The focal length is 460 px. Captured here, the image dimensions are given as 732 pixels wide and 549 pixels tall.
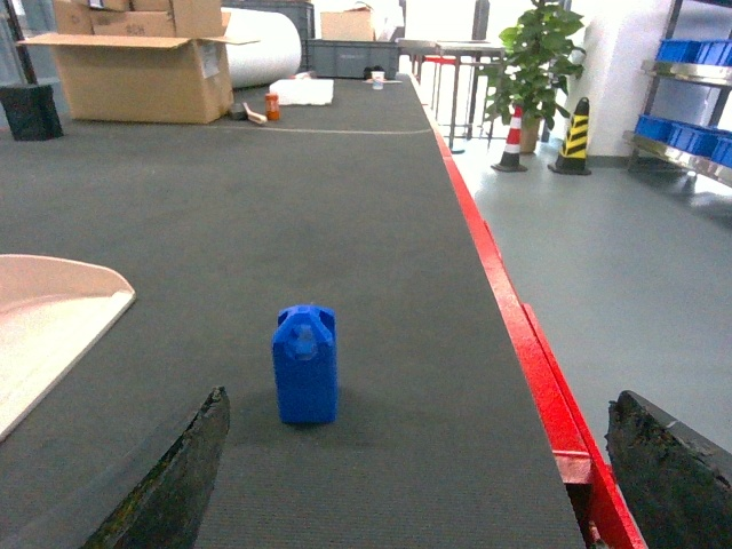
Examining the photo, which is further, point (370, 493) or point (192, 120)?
point (192, 120)

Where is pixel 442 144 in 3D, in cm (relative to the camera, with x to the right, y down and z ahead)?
(19.2, -40.2, 129.5)

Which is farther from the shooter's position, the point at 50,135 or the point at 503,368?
the point at 50,135

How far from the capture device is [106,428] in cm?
36.3

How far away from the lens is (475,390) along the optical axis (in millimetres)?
406

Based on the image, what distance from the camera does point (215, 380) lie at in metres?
0.413

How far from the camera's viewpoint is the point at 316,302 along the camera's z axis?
0.538 meters

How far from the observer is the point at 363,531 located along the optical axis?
0.958 ft

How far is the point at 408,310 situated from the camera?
1.725ft

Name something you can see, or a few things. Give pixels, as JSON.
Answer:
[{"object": "shelf", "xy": [693, 108]}, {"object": "potted plant", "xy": [528, 52]}]

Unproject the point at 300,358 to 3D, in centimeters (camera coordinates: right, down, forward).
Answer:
(-5.4, 5.3, 33.6)

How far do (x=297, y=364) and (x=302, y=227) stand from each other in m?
0.452

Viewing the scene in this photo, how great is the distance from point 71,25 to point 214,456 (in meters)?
1.774

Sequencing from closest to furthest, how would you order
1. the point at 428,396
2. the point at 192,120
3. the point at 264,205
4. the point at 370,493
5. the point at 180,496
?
the point at 180,496 → the point at 370,493 → the point at 428,396 → the point at 264,205 → the point at 192,120

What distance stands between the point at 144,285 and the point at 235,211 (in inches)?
11.21

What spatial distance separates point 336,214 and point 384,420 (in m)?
0.503

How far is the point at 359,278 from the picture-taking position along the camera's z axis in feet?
1.954

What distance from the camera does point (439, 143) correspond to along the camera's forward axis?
51.47 inches
